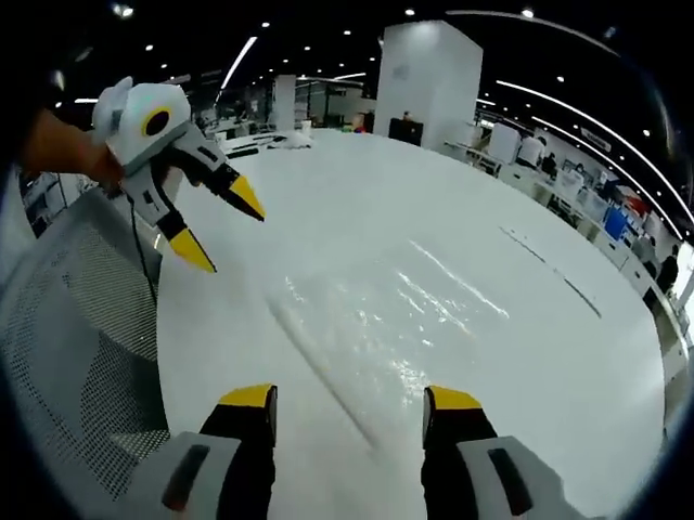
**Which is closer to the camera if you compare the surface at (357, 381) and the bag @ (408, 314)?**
the surface at (357, 381)

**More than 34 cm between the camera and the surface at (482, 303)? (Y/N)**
N

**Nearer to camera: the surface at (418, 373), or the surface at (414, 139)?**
the surface at (418, 373)

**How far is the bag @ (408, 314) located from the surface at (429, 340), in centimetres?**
approx. 3.4 cm

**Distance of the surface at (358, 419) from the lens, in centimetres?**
approx. 13.8 cm

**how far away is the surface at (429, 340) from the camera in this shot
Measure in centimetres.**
approx. 19.3 cm

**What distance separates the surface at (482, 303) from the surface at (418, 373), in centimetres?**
approx. 12.6 cm

